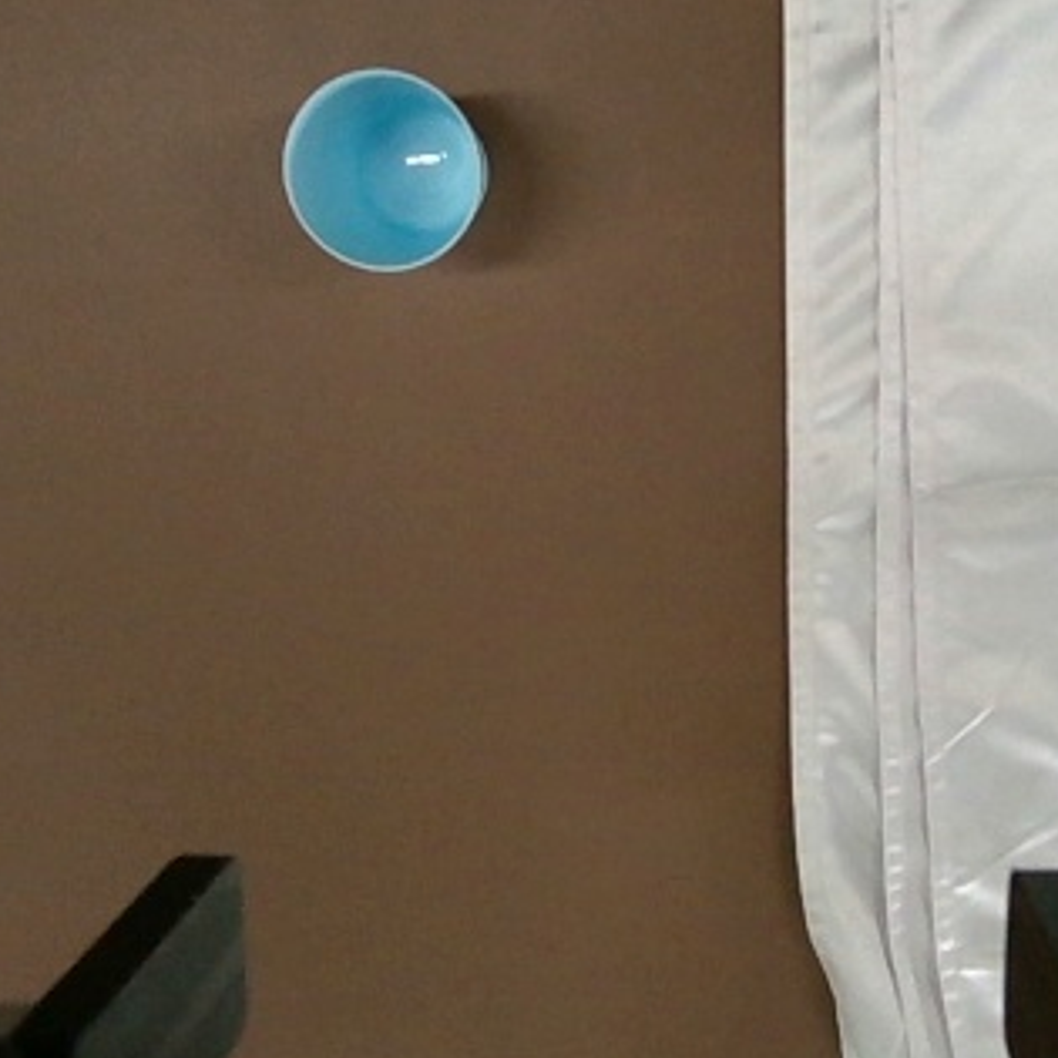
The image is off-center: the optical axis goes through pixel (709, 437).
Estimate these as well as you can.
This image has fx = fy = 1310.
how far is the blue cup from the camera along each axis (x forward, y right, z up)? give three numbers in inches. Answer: [22.8, -5.7, 4.9]
